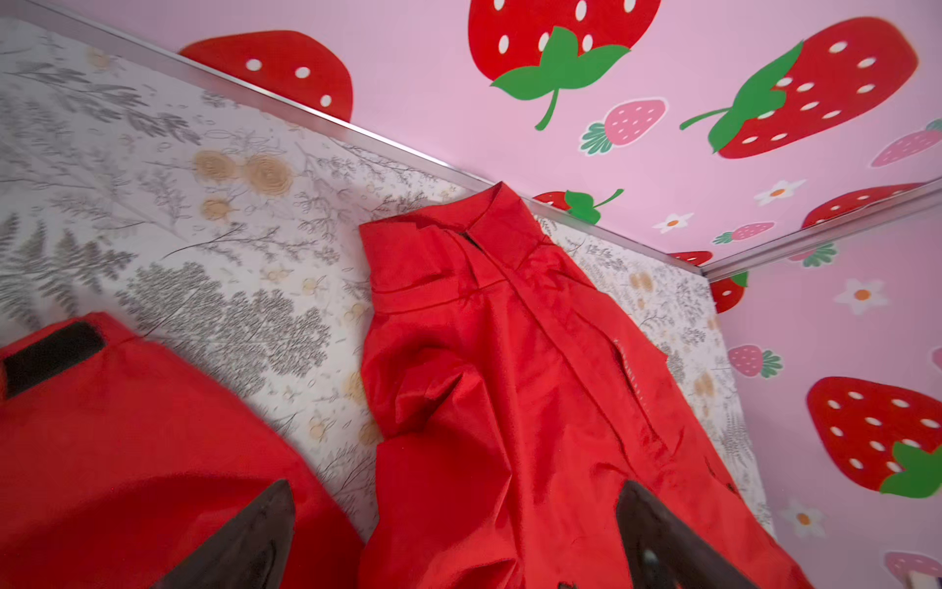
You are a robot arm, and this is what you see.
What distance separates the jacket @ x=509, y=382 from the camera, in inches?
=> 11.7
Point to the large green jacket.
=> no large green jacket in view
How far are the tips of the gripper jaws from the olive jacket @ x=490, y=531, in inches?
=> can't see any olive jacket
